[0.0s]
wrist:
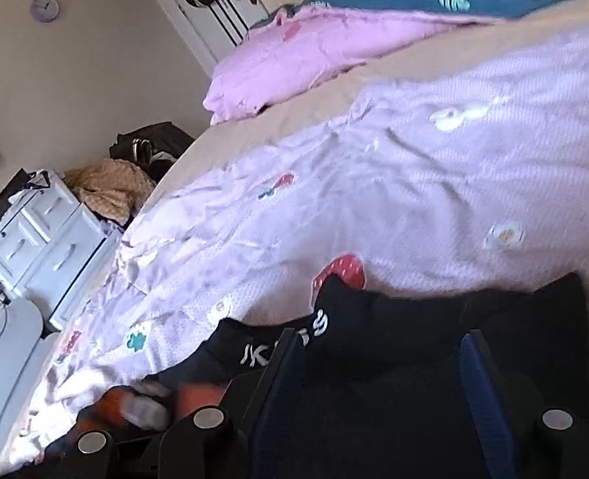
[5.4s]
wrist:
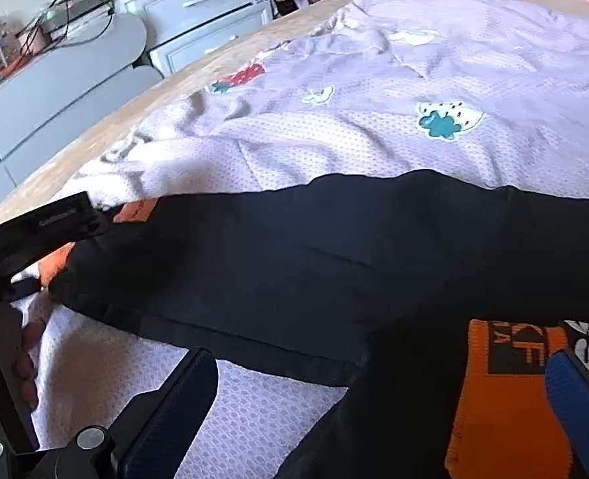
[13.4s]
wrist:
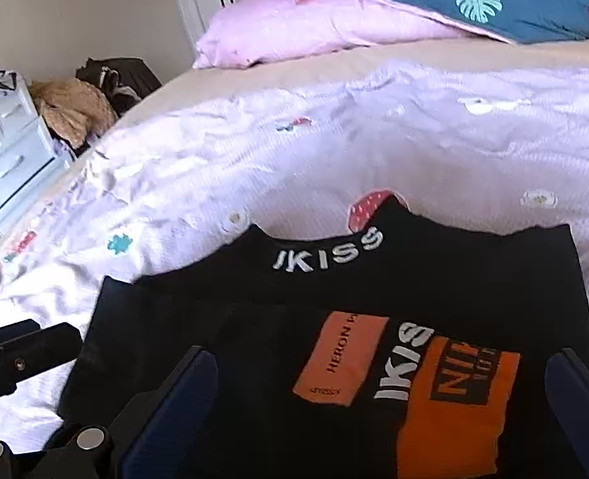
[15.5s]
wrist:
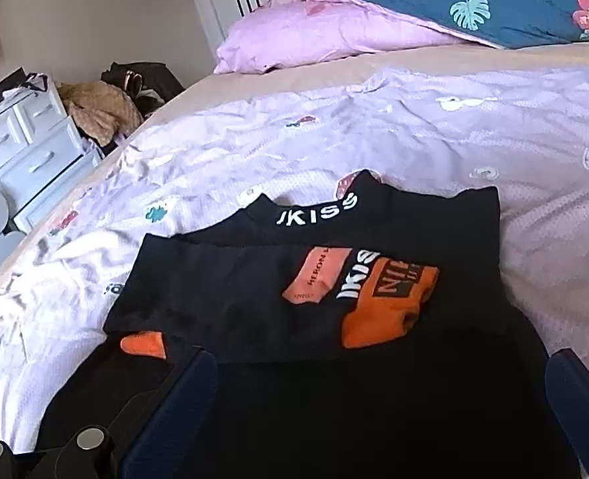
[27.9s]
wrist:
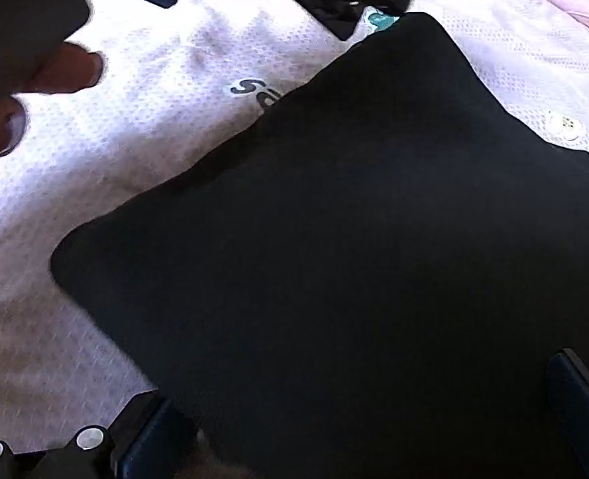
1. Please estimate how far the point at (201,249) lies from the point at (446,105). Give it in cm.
About 12.5 cm, straight-line.
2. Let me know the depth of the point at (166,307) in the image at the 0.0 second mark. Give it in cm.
It's roughly 53.3 cm from the lens.
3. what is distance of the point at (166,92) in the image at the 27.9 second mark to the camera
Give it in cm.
It's roughly 19.1 cm from the lens.
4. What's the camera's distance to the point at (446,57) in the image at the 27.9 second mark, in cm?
Depth: 17.9 cm.
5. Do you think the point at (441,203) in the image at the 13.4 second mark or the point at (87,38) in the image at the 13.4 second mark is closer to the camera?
Should be the point at (441,203) in the image at the 13.4 second mark.
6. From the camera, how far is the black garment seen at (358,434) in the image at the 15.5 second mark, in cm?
Roughly 22.2 cm.
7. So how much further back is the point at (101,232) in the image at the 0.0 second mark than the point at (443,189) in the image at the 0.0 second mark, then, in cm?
The point at (101,232) in the image at the 0.0 second mark is farther by 138.6 cm.
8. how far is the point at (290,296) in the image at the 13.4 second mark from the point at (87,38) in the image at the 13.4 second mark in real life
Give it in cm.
approx 262.4 cm
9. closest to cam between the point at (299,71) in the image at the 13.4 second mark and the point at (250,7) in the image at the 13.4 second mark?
Should be the point at (299,71) in the image at the 13.4 second mark.
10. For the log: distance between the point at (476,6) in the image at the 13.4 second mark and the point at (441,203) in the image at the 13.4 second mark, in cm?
Estimated: 73.2 cm.
